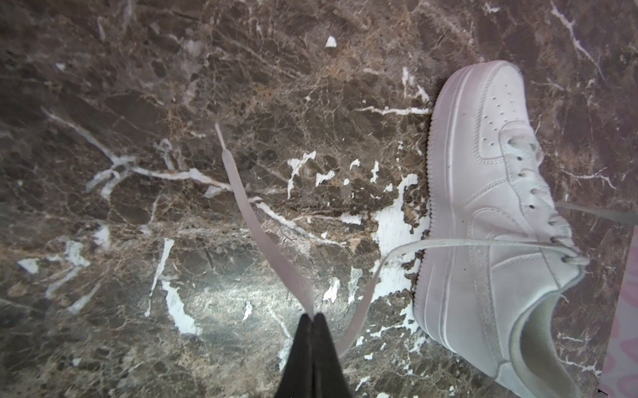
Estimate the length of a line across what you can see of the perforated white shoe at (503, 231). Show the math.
Real size ≈ 26.2 cm
Opposite edges: (495, 379), (513, 65)
Size in pixels = sqrt((513 - 495)^2 + (379 - 65)^2) = 315 px
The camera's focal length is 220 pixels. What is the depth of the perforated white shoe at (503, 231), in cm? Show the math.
Depth = focal length * real size / size in pixels = 220 * 26.2 / 315 = 18.3 cm
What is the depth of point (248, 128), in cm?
17.8
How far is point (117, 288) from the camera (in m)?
0.16
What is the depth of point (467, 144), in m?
0.21
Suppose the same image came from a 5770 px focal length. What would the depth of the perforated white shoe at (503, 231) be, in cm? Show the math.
Depth = focal length * real size / size in pixels = 5770 * 26.2 / 315 = 479.9 cm
